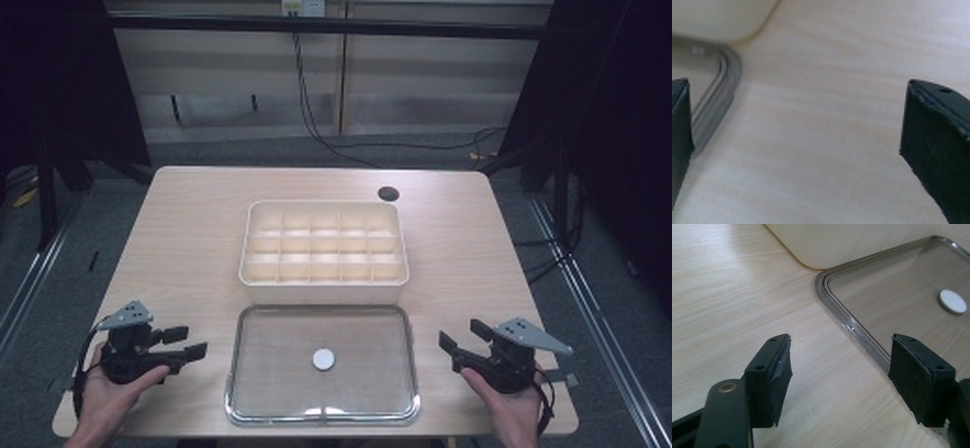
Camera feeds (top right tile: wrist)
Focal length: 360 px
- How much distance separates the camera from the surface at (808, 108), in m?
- Somewhere near 0.193 m.
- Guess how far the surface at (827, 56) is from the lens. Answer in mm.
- About 219 mm.
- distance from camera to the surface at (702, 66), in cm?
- The camera is 21.2 cm from the surface at (702, 66).
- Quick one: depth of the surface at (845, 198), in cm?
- 16.0 cm, roughly.
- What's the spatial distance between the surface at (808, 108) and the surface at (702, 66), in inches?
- ~2.9 in
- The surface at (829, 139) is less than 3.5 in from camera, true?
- No
